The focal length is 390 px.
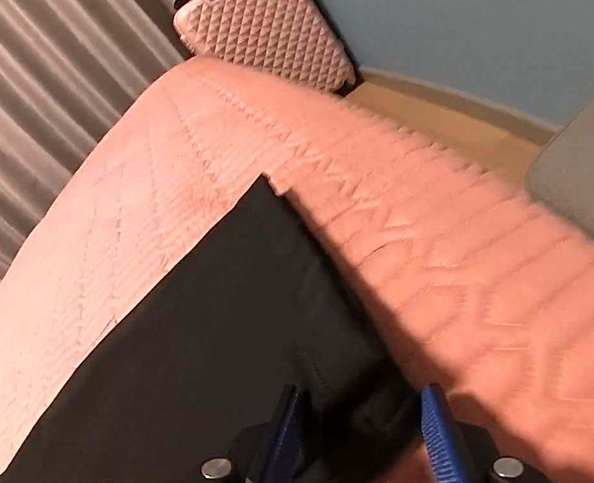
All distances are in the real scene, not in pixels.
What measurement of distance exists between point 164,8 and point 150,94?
73.0 centimetres

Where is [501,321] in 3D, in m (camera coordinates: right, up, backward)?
(0.066, -0.025, -0.113)

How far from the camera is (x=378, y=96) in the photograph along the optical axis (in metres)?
1.491

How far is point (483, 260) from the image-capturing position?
0.133 m

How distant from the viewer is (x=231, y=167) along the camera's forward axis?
30.2 cm

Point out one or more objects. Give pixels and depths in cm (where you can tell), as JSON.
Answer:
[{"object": "pink suitcase", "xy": [261, 24], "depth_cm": 129.1}, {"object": "pants", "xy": [211, 337], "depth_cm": 18.4}, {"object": "bed", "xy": [555, 356]}]

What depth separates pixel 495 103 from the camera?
95.6cm

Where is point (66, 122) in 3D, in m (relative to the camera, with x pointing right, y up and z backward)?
(-1.050, 0.565, -1.495)

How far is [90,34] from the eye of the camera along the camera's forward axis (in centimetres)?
137.9

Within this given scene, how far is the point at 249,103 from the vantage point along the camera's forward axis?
0.383 m

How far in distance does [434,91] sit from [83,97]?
1.441 m

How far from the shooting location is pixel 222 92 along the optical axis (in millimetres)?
483

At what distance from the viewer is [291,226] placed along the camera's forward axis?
7.86 inches

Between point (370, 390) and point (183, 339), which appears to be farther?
point (183, 339)

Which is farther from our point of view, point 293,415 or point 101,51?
point 101,51

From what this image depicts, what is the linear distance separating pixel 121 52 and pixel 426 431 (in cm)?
182.6

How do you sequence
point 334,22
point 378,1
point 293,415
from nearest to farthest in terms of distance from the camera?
point 293,415 < point 378,1 < point 334,22

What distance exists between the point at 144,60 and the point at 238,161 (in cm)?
155.7
